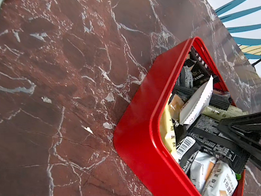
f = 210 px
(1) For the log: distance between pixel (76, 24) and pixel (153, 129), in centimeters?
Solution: 13.4 cm
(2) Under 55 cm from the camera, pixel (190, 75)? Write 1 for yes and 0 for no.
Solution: 1
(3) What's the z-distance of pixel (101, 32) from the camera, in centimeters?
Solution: 26.5 cm
